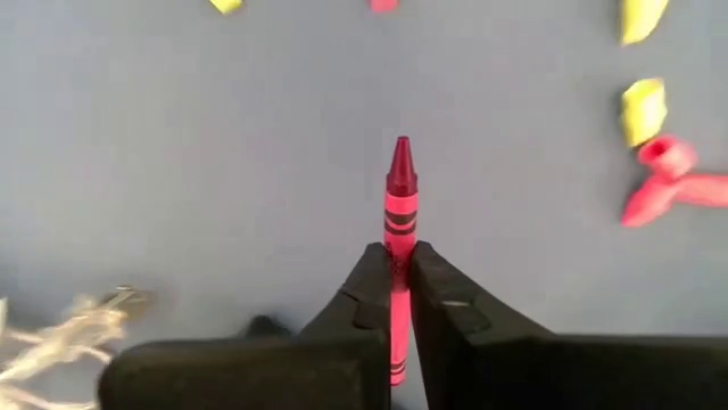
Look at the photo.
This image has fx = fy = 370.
Is the spot at pixel <41, 251> nearer to the camera than the slim pink-red wax crayon @ <399, 205>, or the other way round?
1) the spot at pixel <41, 251> 2) the slim pink-red wax crayon @ <399, 205>
Answer:
2) the slim pink-red wax crayon @ <399, 205>
Work out whether the spot at pixel <75, 91> or the spot at pixel <669, 262> is the more distant one.
1) the spot at pixel <669, 262> 2) the spot at pixel <75, 91>
Answer:
1) the spot at pixel <669, 262>
Please determine how far apart the slim pink-red wax crayon @ <399, 205> and the spot at pixel <427, 298> are.
1) 9mm 2) 5mm 3) 26mm 4) 15mm
Answer:
3) 26mm
